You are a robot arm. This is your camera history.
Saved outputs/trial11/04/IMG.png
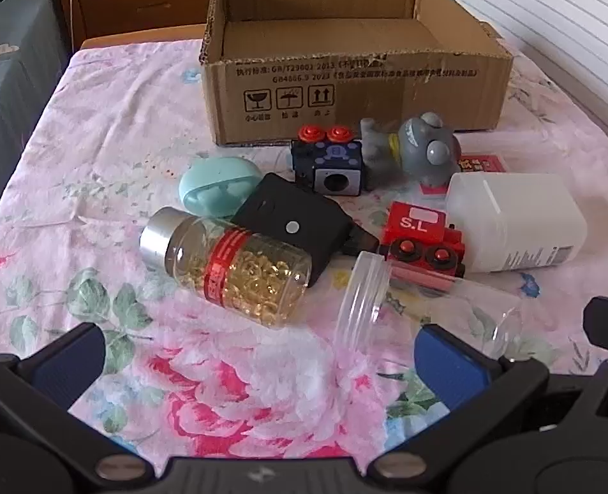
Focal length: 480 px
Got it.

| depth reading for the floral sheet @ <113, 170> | 347 millimeters. |
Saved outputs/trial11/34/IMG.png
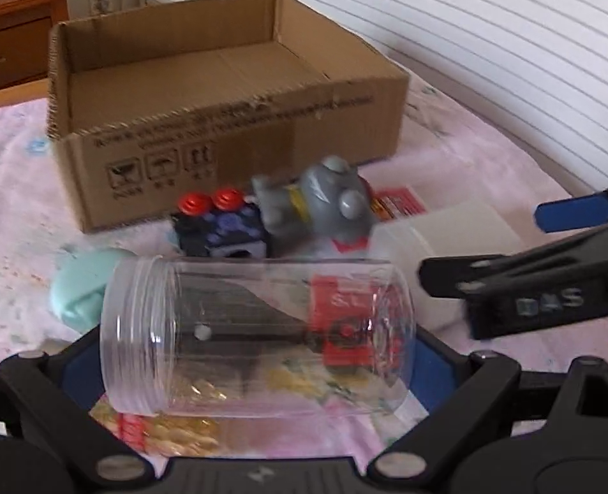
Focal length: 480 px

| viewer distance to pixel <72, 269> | 243 millimeters. |
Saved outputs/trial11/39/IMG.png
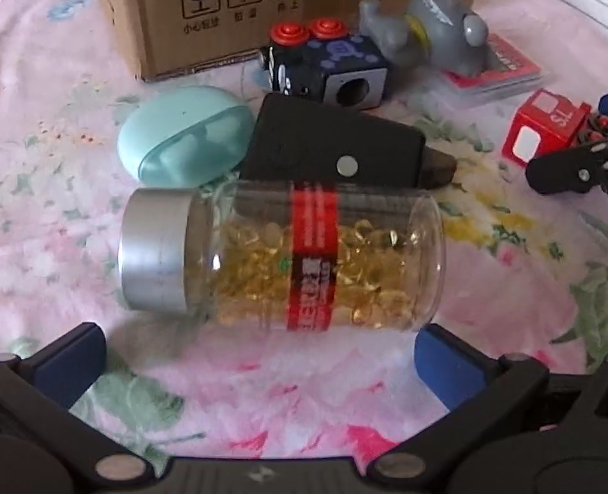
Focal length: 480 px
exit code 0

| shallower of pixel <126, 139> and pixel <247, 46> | Pixel <126, 139>. |
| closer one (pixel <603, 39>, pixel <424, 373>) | Pixel <424, 373>. |
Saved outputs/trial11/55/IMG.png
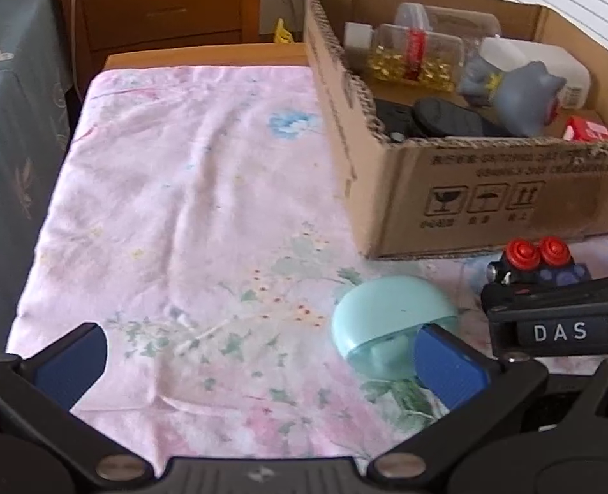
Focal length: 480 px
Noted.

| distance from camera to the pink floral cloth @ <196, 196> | 274 millimeters. |
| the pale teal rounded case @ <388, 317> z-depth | 202 millimeters. |
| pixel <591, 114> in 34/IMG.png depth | 460 millimeters. |
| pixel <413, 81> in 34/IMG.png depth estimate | 489 millimeters. |
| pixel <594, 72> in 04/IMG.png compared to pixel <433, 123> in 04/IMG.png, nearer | Pixel <433, 123> in 04/IMG.png. |
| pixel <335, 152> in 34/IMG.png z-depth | 340 millimeters. |
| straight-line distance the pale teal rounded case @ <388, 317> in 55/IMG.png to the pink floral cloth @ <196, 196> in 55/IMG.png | 137 millimeters. |
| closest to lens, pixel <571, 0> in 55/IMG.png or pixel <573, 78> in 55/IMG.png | Pixel <573, 78> in 55/IMG.png. |
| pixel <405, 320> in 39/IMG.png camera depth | 137 millimeters. |
